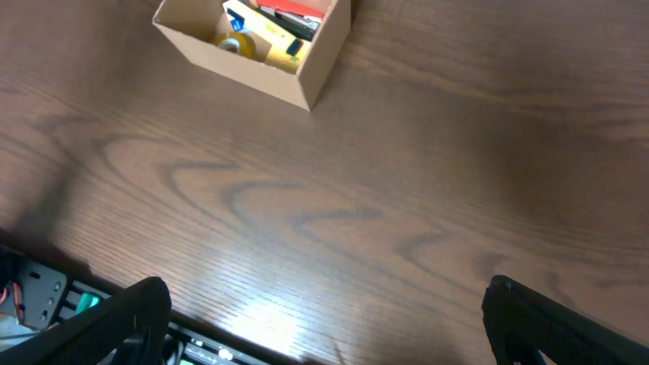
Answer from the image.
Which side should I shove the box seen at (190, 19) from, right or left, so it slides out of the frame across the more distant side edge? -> Left
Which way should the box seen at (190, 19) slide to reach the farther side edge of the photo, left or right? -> Right
